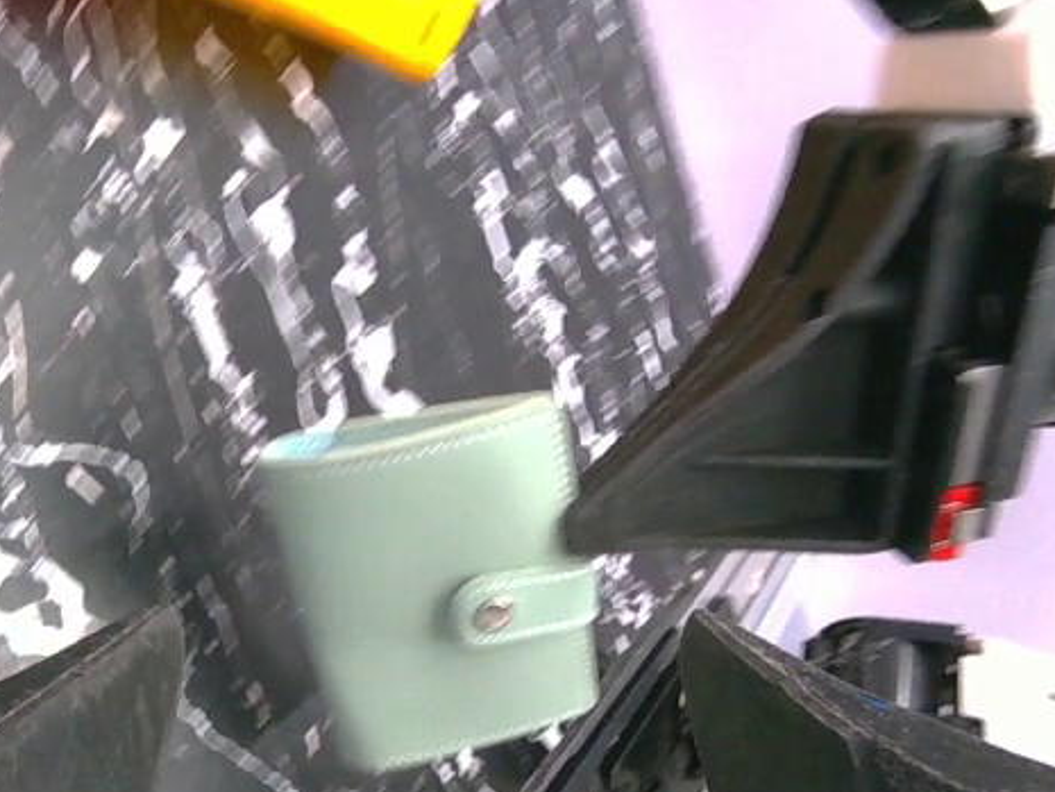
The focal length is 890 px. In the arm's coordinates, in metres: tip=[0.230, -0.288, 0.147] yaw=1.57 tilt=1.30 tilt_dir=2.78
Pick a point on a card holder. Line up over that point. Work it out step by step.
Card holder: pixel (445, 602)
Where the gripper would land: (30, 670)
Offset right in the picture ≈ 0.062 m
Offset up in the picture ≈ 0.018 m
Picture right, in the arm's axes = (cos(yaw), sin(yaw)) = (cos(1.57), sin(1.57)) = (0.001, 1.000)
Picture up, in the arm's axes = (-sin(yaw), cos(yaw)) = (-1.000, 0.001)
Move = offset right * picture right + offset up * picture up = 0.062 * (0.001, 1.000) + 0.018 * (-1.000, 0.001) = (-0.018, 0.062) m
Target = tip + move = (0.230, -0.288) + (-0.018, 0.062) = (0.212, -0.226) m
Distance to move = sqrt((-0.018)^2 + 0.062^2) = 0.065 m
Lined up before the move (within 0.02 m)? 0.065 >= 0.02, so no
